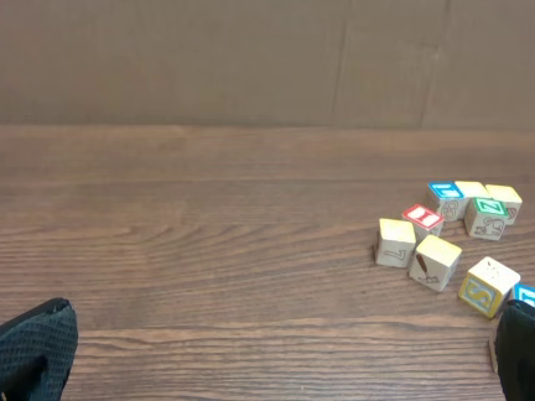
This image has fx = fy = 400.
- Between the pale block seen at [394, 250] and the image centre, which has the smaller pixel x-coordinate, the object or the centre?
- the centre
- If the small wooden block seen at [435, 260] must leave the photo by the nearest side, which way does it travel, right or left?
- right
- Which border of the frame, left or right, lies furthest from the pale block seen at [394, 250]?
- left
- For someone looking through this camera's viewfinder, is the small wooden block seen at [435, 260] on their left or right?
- right
